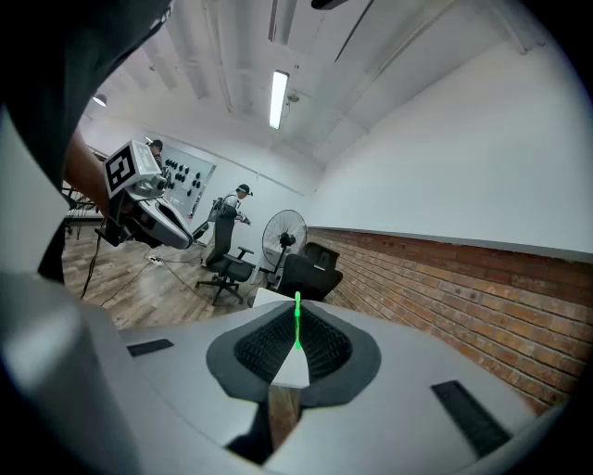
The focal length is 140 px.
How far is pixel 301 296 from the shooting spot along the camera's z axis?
4.043 ft

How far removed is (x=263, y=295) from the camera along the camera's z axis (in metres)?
0.79

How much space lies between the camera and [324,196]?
2667 millimetres

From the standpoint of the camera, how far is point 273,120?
2.17m

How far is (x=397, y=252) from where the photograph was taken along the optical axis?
0.92 metres

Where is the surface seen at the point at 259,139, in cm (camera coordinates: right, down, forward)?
(-96.6, -244.5, 311.7)

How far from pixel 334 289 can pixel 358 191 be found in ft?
3.81

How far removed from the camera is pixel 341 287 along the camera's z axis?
136.8 cm

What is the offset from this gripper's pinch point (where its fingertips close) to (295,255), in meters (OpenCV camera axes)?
(-0.015, 0.110, 1.018)

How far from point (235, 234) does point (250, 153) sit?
202.3 cm

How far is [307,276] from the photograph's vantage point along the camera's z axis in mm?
1159

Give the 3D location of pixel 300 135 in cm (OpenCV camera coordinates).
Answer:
(6.5, -225.3, 279.3)

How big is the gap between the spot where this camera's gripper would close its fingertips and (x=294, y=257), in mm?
1016

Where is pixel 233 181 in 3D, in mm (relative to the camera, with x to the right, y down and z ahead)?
(-1552, -1297, 3074)

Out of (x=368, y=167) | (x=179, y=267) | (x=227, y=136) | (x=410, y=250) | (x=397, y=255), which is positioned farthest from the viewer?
(x=227, y=136)

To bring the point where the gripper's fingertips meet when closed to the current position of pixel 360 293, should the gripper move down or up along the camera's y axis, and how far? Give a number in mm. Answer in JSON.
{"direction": "down", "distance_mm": 444}

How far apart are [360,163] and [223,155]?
3.14 m

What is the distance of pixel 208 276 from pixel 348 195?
2.42 meters

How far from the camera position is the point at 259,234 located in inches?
127.57

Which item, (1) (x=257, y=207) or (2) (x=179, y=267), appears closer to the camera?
(2) (x=179, y=267)

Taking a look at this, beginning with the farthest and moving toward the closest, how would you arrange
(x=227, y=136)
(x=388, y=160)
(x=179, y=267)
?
(x=227, y=136) > (x=179, y=267) > (x=388, y=160)

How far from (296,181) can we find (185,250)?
2.95m

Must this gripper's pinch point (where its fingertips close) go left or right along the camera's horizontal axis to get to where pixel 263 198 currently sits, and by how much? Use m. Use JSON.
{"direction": "left", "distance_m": 0.810}

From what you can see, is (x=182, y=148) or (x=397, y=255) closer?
(x=397, y=255)

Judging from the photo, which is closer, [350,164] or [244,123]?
[350,164]

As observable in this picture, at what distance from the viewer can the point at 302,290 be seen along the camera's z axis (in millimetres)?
1214

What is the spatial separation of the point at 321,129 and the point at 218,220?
2506mm
